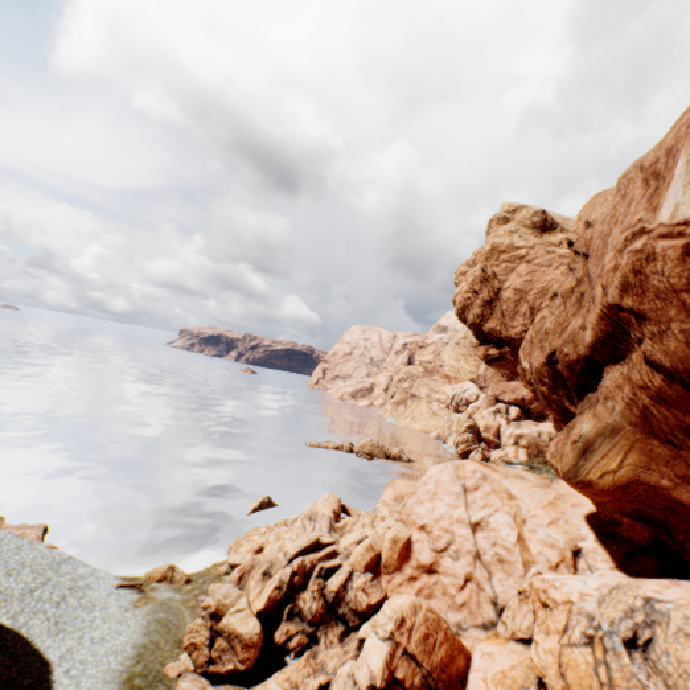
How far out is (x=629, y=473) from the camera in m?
12.3

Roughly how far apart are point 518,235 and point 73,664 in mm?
58451

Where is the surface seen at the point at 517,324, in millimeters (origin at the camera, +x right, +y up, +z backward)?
(19346, 2271, -46173)

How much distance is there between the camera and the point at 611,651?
38.1ft

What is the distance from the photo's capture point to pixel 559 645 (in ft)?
43.8

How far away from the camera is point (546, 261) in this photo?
4612 centimetres

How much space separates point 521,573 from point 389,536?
6606 millimetres

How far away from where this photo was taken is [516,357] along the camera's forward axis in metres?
49.3

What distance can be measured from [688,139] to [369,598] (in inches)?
858

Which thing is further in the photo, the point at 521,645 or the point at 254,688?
the point at 254,688

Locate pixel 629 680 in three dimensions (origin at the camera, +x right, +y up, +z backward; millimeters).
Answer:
(7728, -9071, -11057)

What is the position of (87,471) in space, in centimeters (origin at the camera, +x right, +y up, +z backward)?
(-2390, -1182, -4099)

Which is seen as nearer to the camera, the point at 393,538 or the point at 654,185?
the point at 654,185

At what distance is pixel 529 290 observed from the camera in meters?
45.3

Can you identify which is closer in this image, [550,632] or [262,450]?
[550,632]

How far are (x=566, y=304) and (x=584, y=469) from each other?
271 inches

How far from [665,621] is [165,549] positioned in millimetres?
28569

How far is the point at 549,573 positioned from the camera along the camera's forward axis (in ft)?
50.7

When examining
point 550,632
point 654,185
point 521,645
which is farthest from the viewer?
point 521,645

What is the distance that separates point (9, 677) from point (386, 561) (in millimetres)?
15383

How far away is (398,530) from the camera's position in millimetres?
21950

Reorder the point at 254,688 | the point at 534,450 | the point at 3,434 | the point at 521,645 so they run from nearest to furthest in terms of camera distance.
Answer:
the point at 521,645, the point at 254,688, the point at 3,434, the point at 534,450

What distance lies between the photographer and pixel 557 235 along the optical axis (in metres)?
57.1
